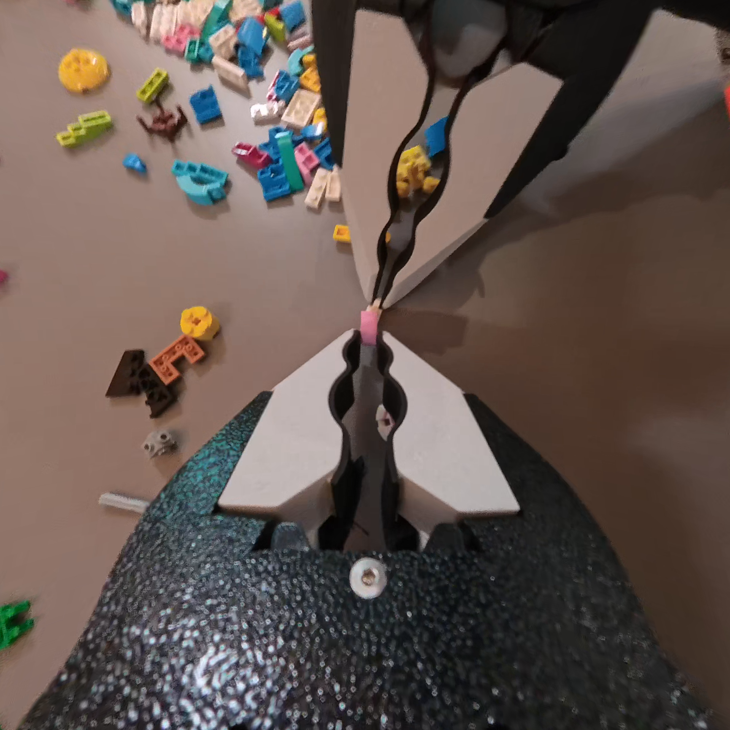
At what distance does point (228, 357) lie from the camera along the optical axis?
16.3 cm

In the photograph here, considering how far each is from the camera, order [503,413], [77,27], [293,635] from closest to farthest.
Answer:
1. [293,635]
2. [503,413]
3. [77,27]

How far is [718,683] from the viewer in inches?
5.05

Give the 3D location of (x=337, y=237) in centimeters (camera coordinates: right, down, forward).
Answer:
(-1.6, -7.1, 17.0)

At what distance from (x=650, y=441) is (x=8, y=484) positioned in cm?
31.5

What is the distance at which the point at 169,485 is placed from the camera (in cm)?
6.8

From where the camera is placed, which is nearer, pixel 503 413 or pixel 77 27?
pixel 503 413

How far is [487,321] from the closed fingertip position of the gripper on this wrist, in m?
0.068

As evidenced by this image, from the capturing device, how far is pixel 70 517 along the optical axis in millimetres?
147

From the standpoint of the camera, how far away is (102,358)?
0.536 feet

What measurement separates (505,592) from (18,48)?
0.395 m

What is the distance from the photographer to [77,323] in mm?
168

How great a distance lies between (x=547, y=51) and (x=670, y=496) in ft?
0.609

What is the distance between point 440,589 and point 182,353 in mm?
158

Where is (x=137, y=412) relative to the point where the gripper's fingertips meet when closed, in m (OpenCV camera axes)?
(-0.117, 0.039, 0.005)

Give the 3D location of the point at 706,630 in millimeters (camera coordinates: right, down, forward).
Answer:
(148, 115, 132)

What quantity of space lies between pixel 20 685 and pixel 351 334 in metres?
0.208

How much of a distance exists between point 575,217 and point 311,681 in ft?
0.742

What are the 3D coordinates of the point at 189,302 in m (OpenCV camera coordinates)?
(-0.097, -0.034, 0.169)

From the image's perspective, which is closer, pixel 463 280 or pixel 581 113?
pixel 581 113

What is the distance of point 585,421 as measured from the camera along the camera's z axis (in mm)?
153

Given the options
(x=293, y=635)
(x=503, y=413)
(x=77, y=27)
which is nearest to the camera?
(x=293, y=635)

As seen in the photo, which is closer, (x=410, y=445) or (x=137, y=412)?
(x=410, y=445)

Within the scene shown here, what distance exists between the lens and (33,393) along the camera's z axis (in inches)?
6.28

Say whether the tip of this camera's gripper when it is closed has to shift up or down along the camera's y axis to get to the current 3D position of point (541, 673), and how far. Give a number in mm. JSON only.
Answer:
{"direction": "down", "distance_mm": 56}

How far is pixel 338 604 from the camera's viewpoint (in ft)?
0.153

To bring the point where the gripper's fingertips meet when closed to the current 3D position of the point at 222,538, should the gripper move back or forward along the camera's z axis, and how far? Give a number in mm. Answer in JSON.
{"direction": "back", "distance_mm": 94}
